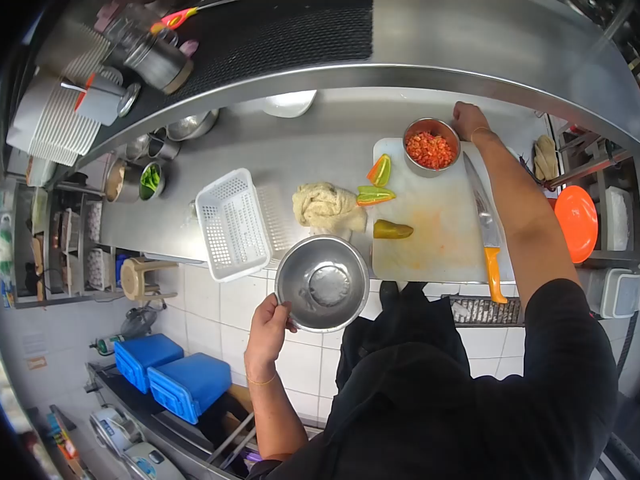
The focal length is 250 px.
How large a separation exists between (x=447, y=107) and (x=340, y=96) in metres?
0.291

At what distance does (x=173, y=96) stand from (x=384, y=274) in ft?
1.766

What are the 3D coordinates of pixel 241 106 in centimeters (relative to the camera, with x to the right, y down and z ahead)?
(-25.6, -41.8, 66.6)

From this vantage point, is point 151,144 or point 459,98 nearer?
point 459,98

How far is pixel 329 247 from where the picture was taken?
19.22 inches

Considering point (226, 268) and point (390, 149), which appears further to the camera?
point (226, 268)

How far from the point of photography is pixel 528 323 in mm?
189

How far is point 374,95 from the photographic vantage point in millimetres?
569

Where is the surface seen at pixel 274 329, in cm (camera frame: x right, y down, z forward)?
(-7.8, 14.8, 38.5)

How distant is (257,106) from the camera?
642mm

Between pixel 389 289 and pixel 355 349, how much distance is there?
0.765m

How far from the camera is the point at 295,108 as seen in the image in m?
0.624

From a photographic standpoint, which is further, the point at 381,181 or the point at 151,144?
the point at 151,144

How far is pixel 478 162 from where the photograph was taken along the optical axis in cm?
48.5

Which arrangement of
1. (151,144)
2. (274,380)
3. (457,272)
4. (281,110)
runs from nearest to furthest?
1. (274,380)
2. (457,272)
3. (281,110)
4. (151,144)

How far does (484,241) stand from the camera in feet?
1.548

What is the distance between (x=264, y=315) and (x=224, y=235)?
37.1 centimetres

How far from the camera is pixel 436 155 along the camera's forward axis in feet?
1.562

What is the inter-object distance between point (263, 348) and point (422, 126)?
57.3 centimetres

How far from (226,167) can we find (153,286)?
1.834 m

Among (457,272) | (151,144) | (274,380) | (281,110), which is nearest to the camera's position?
(274,380)

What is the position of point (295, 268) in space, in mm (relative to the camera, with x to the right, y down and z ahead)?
(-47, 54, 471)

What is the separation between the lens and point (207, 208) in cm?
65.7
